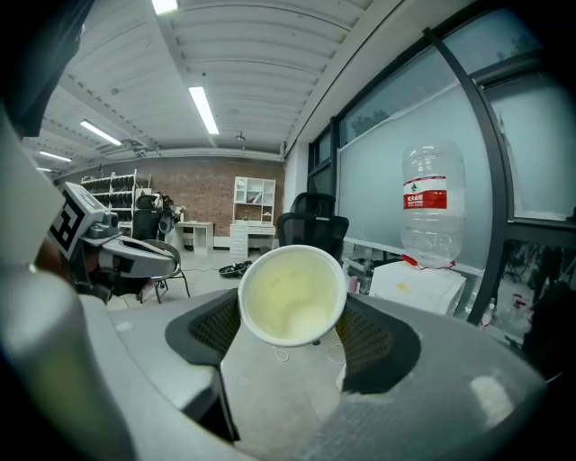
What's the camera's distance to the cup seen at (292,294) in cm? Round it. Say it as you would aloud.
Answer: Ten centimetres.
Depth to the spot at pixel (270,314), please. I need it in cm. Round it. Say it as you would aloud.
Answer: Nine centimetres.
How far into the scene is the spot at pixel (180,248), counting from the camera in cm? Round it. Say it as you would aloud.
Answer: Two hundred seventy-one centimetres.
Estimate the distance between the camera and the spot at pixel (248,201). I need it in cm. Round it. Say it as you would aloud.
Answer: Three hundred sixteen centimetres.
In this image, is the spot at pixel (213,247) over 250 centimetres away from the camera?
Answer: Yep.
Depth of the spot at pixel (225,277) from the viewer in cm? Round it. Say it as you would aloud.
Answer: One hundred eighty-seven centimetres.
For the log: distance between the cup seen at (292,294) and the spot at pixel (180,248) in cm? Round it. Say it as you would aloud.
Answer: Three hundred sixty-eight centimetres.
